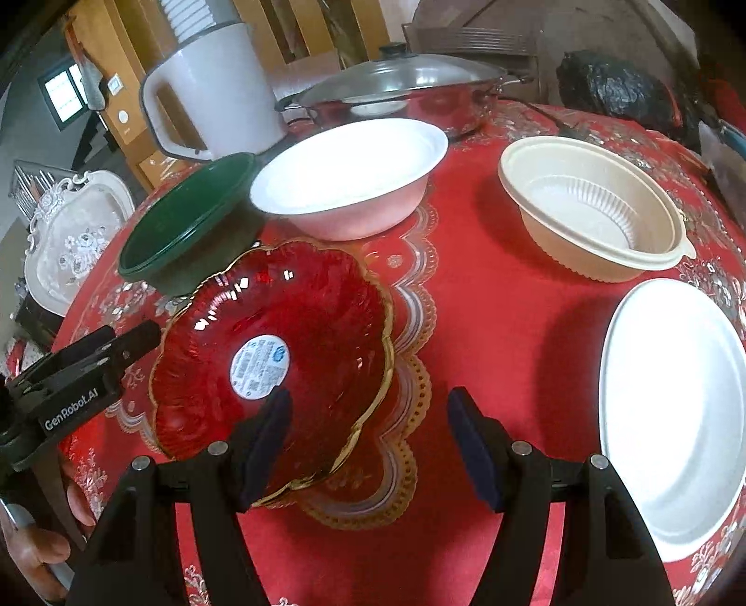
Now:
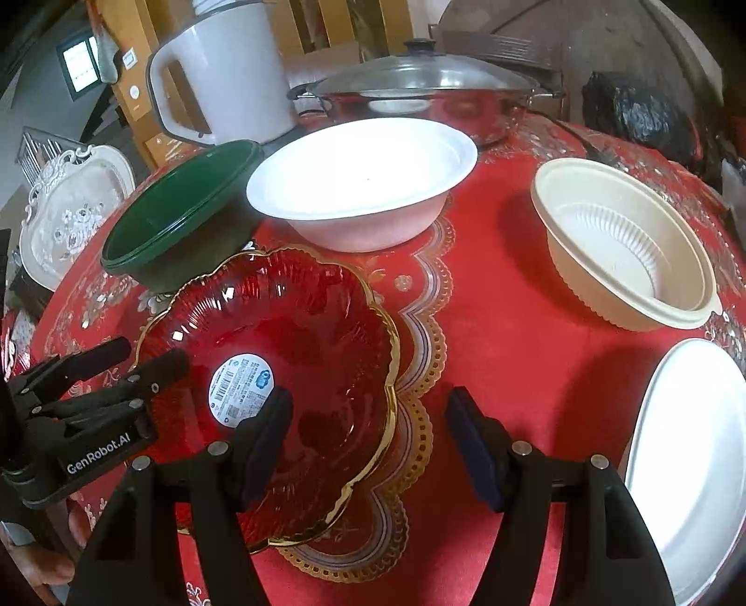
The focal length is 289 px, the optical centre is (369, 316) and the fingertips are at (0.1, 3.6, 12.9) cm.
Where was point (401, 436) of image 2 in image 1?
[402, 387]
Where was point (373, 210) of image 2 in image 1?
[362, 199]
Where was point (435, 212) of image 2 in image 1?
[417, 198]
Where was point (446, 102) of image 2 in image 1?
[422, 100]
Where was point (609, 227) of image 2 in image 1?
[581, 196]
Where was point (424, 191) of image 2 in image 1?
[402, 179]
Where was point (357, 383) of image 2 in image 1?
[359, 347]
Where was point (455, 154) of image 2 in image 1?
[430, 145]
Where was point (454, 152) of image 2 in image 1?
[429, 144]
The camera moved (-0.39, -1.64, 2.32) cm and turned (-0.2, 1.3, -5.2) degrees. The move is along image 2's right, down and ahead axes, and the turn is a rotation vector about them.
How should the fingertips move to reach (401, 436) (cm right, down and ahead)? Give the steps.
In image 1: (402, 387)
Lens distortion: too large to triangulate
Estimated depth ≈ 12.0 cm
Right of the camera ≈ 1.4 cm
Down from the camera ≈ 5.3 cm
From the fingertips = (right, down, depth) - fingertips = (1.4, 5.3, 12.0) - (0.1, 3.6, 12.9) = (1.3, 1.7, -0.9) cm
If I closed now, would that point be between the fingertips? maybe
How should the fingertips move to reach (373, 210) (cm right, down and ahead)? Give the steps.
In image 1: (362, 199)
Lens distortion: too large to triangulate
Estimated depth ≈ 12.2 cm
Right of the camera ≈ 0.2 cm
Down from the camera ≈ -4.7 cm
From the fingertips = (right, down, depth) - fingertips = (0.2, -4.7, 12.2) - (0.1, 3.6, 12.9) = (0.1, -8.3, -0.7) cm
If I closed now, would that point be between the fingertips? no
